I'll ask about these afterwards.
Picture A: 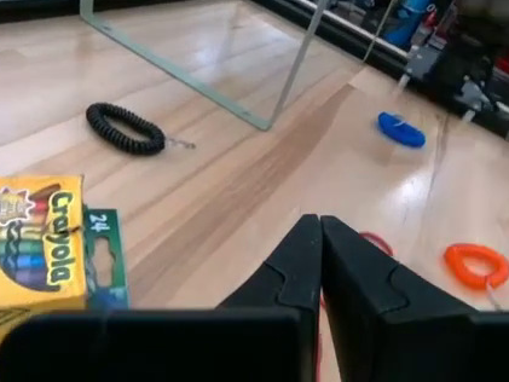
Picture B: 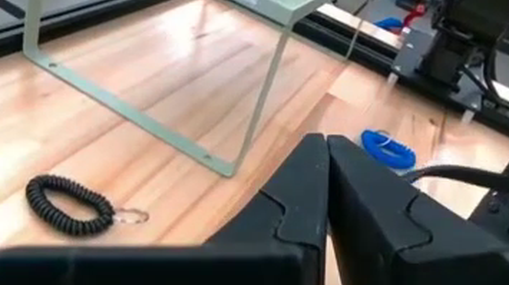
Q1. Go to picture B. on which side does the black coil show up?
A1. Left

